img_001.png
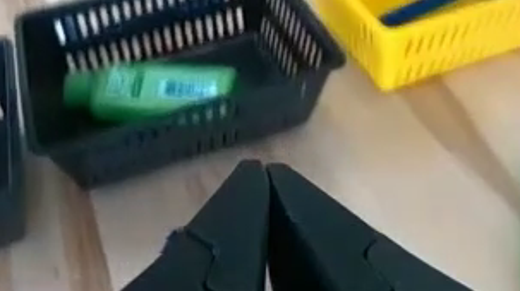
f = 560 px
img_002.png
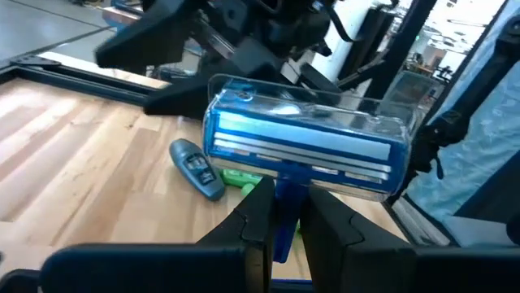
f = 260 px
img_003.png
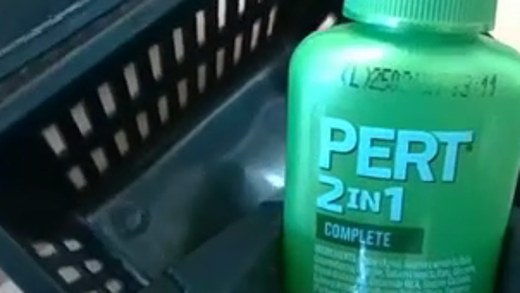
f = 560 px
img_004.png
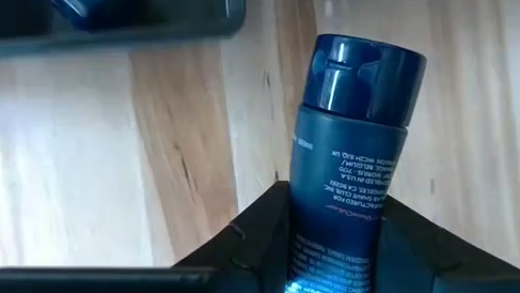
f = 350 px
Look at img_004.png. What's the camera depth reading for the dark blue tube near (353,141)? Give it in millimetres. About 75 millimeters
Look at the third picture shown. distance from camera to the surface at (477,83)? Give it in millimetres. About 75 millimeters
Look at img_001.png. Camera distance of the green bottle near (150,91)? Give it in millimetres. About 304 millimeters
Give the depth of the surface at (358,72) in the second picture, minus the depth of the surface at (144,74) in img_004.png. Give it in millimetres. 441 millimeters
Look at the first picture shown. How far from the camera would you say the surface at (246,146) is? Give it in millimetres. About 313 millimeters
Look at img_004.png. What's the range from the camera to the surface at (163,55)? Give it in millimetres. About 163 millimeters
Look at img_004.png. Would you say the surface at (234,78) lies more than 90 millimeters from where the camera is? Yes
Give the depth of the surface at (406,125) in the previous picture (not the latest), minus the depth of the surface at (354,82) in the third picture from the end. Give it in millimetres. -533 millimeters
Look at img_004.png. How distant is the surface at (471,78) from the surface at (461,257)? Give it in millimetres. About 109 millimeters
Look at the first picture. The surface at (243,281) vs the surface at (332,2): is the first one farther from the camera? No
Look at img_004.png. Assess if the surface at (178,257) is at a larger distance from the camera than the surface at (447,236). Yes
